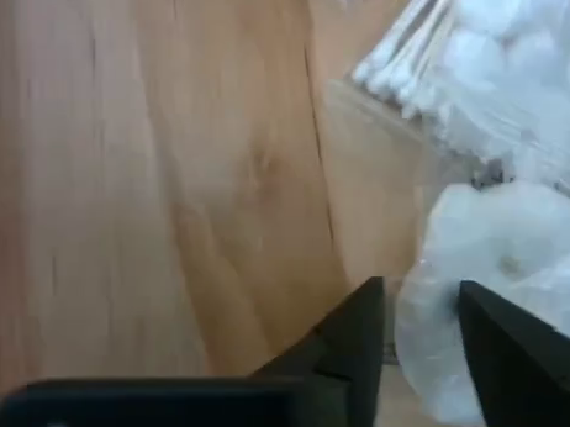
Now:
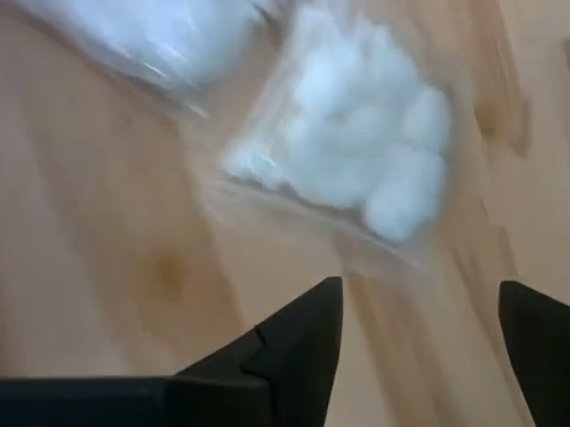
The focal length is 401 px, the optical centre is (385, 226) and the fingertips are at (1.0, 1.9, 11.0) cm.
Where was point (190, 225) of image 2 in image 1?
[298, 120]
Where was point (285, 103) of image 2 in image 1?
[447, 10]
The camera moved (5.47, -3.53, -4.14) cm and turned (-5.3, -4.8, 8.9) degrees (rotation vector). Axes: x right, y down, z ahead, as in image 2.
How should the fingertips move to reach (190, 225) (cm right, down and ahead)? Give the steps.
In image 1: (298, 120)
Lens distortion: small
With the camera's turn undone = (298, 120) rotated by (5.3, 4.8, -8.9) degrees = (312, 94)
Shift in y = 94 - 225 = -131 px
Pixels from centre = 94 - 226 = -132 px
Depth = (focal length * move down - pixels from centre * move ahead) / shift = (401 * (-3.53) - (-132) * (-4.14)) / (-131) = (-1415.53 - 546.48) / (-131) = -1962.01 / (-131) = 15.0 cm
Right of the camera = (x - centre x) * depth / focal length = (190 - 385) * 15.0 / 401 = -7.3 cm
Down from the camera = (y - centre y) * depth / focal length = (225 - 226) * 15.0 / 401 = 0.0 cm
Offset = (right, down, depth) - fingertips = (-7.3, 0.0, 15.0) - (1.0, 1.9, 11.0) = (-8.3, -1.9, 4.0) cm
Is that point where the fingertips would close? no
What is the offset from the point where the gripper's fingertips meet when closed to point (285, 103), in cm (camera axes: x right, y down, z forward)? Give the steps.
In image 1: (447, 10)
Lens distortion: small
With the camera's turn undone = (447, 10) rotated by (5.3, 4.8, -8.9) degrees = (447, -54)
Shift in x = 447 - 285 = 162 px
Pixels from centre = 447 - 385 = 62 px
Depth = (focal length * move right - pixels from centre * move ahead) / shift = (401 * 5.47 - 62 * (-4.14)) / 162 = (2193.47 - (-256.68)) / 162 = 2450.15 / 162 = 15.1 cm
Right of the camera = (x - centre x) * depth / focal length = (285 - 385) * 15.1 / 401 = -3.8 cm
Down from the camera = (y - centre y) * depth / focal length = (103 - 226) * 15.1 / 401 = -4.6 cm
Offset = (right, down, depth) - fingertips = (-3.8, -4.6, 15.1) - (1.0, 1.9, 11.0) = (-4.8, -6.5, 4.1) cm
Is that point where the fingertips would close? no
